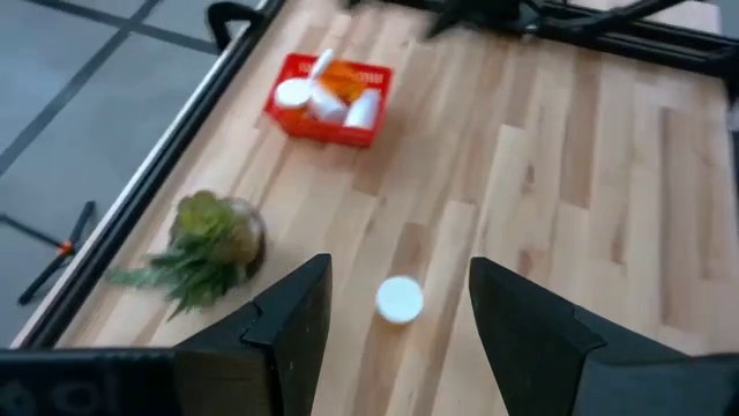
Question: Which direction in the image, down or up, should the basket at (327, 98) be moved toward the upright bottle at (400, 297)?
Answer: down

Question: Answer left or right: which side of the basket at (327, 98) is the hand on in the photo?
Answer: right

Question: do the fingertips overshoot the basket at (327, 98) when the gripper goes 300 millimeters forward?
Answer: no

